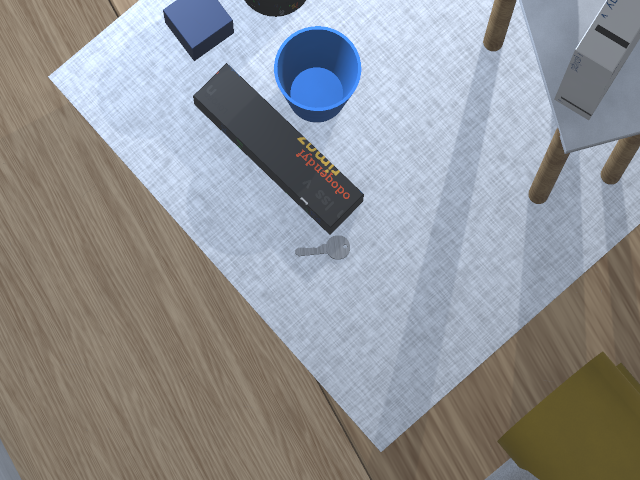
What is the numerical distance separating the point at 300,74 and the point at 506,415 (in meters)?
0.381

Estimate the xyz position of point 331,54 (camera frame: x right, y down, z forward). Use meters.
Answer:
(0.011, -0.175, 2.408)

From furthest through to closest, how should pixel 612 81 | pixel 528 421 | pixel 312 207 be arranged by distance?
pixel 312 207, pixel 612 81, pixel 528 421

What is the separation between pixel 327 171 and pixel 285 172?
0.039 meters

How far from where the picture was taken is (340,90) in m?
2.445

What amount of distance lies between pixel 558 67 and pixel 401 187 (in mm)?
308

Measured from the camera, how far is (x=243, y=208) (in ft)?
7.961

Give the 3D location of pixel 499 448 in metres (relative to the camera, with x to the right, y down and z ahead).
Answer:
(0.168, 0.195, 2.389)

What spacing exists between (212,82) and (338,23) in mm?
143

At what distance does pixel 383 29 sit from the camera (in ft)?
8.071

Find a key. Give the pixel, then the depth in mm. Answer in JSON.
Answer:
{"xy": [328, 248], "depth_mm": 2417}

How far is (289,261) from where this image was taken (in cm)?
241.8

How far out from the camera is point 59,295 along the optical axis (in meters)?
3.134

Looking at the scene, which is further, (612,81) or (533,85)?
(533,85)

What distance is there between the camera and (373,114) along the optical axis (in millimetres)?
2445

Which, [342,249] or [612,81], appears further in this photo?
[342,249]

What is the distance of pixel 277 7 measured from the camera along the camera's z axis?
242.3cm

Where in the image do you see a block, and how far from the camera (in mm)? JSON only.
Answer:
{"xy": [198, 24], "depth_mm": 2410}

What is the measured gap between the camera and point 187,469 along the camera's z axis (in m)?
3.097
